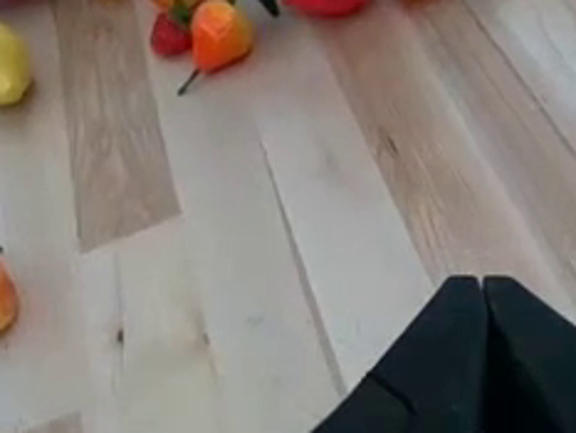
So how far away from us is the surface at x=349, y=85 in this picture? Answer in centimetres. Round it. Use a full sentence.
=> In this image, the depth of the surface at x=349, y=85 is roughly 38 cm.
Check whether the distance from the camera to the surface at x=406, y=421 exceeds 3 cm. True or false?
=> True
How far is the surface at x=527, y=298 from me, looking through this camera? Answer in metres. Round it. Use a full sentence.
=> The estimated depth of the surface at x=527, y=298 from the camera is 0.09 m.
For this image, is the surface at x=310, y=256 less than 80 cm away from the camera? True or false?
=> True
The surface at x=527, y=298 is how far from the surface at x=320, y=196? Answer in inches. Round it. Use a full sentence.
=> The Euclidean distance from the surface at x=320, y=196 to the surface at x=527, y=298 measures 10 in.
